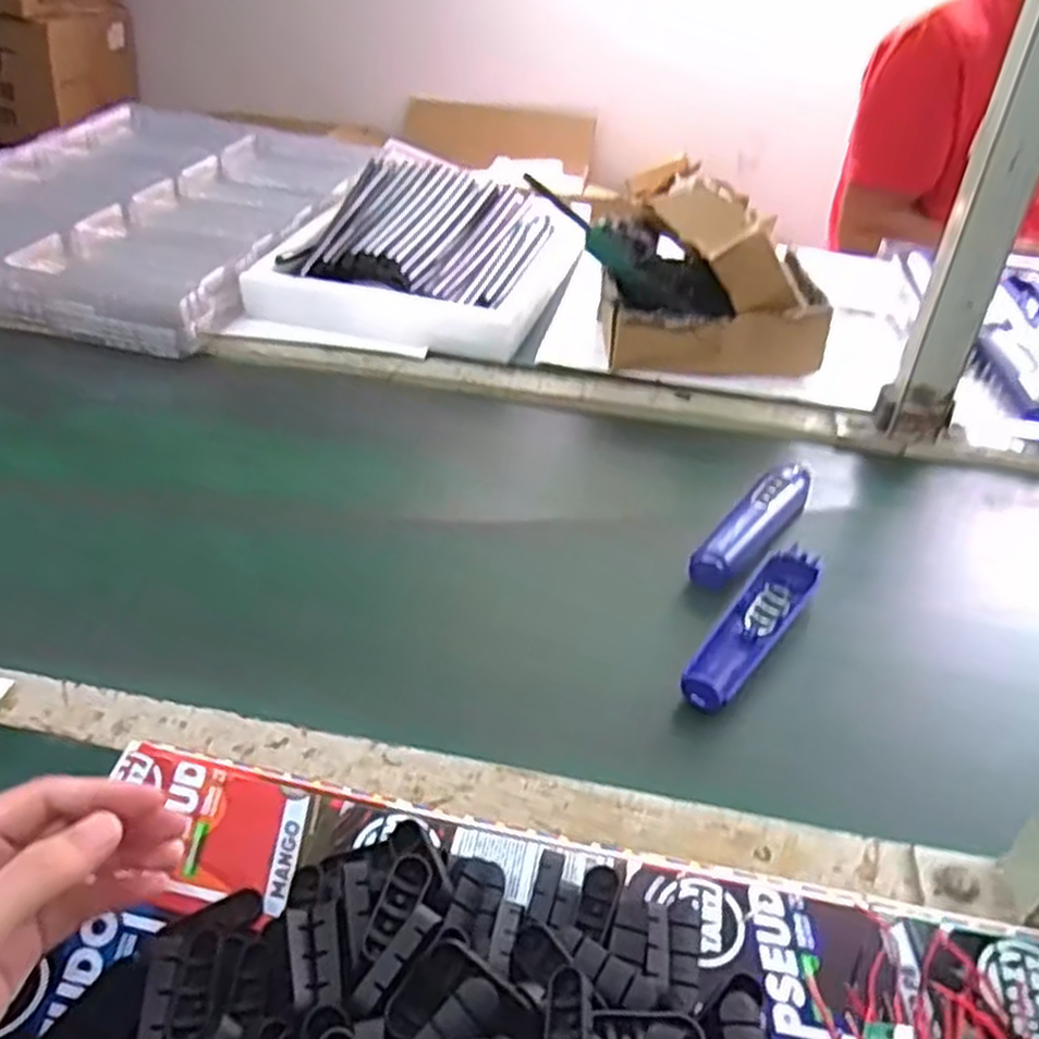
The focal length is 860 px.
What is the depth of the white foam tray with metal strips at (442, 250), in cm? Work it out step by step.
Opposite edges: (241, 294), (583, 236)
Physical size: about 39.3 cm
Size in the image = sqrt((583 - 241)^2 + (294 - 236)^2) = 347 px
Distance = focal length * physical size / size in the image = 860 * 39.3 / 347 = 97.4 cm
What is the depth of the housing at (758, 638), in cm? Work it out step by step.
Opposite edges: (809, 552), (694, 709)
Physical size: about 12.8 cm
Size in the image = sqrt((809 - 694)^2 + (709 - 552)^2) = 195 px
Distance = focal length * physical size / size in the image = 860 * 12.8 / 195 = 56.5 cm
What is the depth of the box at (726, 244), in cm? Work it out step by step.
Opposite edges: (599, 306), (832, 307)
Physical size: about 23.3 cm
Size in the image = sqrt((832 - 599)^2 + (307 - 306)^2) = 233 px
Distance = focal length * physical size / size in the image = 860 * 23.3 / 233 = 86.0 cm
